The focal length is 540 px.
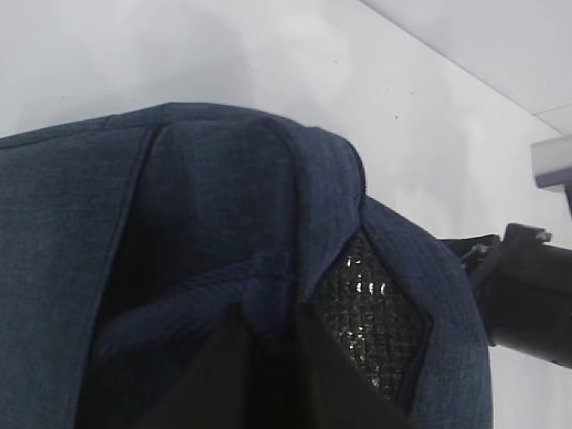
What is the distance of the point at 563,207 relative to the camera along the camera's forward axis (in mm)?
611

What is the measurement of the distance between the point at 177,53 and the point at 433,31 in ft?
0.813

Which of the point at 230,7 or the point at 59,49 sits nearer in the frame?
the point at 59,49

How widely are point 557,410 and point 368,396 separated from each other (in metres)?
0.555

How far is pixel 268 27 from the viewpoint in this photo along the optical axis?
0.391 meters

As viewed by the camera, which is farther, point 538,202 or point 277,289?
point 538,202

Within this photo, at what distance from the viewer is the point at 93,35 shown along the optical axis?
1.018 ft

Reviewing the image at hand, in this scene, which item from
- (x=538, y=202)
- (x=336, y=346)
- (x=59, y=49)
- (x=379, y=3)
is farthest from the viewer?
(x=538, y=202)

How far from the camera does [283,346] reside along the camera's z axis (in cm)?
11.1

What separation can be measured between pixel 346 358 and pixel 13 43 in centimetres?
27.0

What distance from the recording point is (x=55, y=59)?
295 mm

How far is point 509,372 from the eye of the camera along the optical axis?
511 mm

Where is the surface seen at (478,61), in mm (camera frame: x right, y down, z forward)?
(179, -143, 515)

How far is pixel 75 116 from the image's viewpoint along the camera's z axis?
29.8 centimetres

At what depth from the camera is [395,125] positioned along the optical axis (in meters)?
0.462

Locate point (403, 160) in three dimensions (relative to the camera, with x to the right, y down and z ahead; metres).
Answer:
(0.099, -0.045, 0.463)

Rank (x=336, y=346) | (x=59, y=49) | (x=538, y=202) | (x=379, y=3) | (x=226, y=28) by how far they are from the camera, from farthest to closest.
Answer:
(x=538, y=202)
(x=379, y=3)
(x=226, y=28)
(x=59, y=49)
(x=336, y=346)

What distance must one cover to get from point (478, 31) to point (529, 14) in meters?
0.041

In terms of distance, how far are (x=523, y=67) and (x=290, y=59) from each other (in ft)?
0.818

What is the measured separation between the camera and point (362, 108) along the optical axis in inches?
17.33

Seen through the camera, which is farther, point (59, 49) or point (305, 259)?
point (59, 49)

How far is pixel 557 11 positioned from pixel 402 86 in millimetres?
128

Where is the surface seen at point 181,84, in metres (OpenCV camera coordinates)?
(-0.066, -0.083, 0.341)
